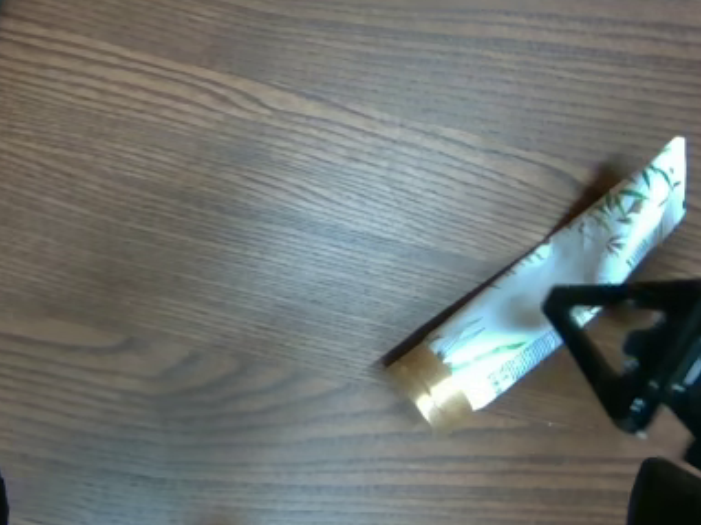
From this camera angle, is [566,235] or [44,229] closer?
[44,229]

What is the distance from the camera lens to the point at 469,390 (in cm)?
31.7

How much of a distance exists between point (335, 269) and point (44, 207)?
0.17 meters

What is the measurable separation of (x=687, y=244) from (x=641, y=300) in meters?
0.16

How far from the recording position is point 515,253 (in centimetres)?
37.1

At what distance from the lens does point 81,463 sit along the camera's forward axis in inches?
13.02

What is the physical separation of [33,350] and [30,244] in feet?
0.20

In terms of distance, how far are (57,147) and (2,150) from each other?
0.099 ft

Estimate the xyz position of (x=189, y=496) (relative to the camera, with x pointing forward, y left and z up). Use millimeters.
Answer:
(341, 95, -139)

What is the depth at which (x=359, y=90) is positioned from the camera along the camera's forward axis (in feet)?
1.16

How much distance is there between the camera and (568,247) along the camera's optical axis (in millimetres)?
356

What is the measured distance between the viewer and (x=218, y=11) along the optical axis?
1.119ft

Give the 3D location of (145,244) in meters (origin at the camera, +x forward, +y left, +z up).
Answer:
(0.335, 0.118, 0.010)

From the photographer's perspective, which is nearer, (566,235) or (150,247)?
(150,247)

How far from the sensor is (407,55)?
35.9 centimetres

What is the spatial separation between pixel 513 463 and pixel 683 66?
270 mm

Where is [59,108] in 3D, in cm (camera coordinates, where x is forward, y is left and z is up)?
(32.7, 16.5, 8.7)

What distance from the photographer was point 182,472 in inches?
13.39

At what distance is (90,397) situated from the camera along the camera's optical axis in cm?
33.1

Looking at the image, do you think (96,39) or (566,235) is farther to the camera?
(566,235)

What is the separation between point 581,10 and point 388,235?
0.18m
